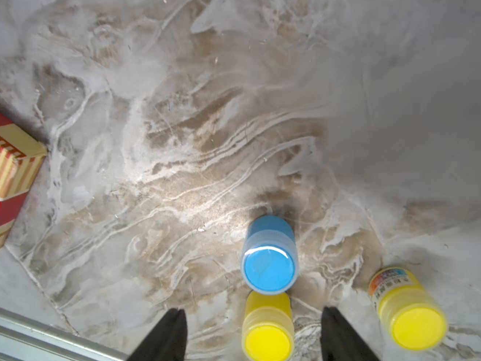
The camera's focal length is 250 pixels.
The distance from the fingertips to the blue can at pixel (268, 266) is 5 cm.
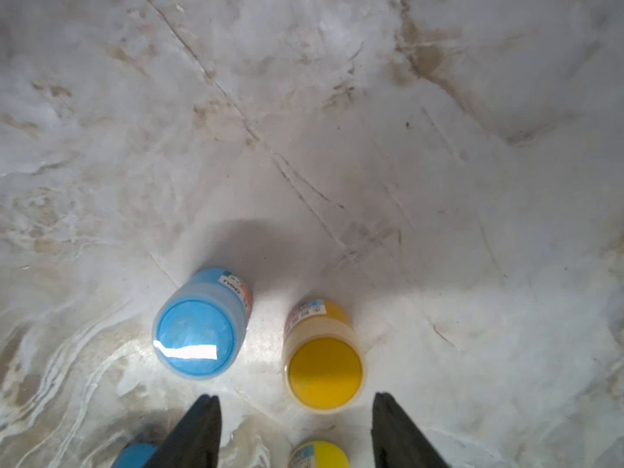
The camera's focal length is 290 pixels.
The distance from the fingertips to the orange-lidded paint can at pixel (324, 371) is 2 cm.
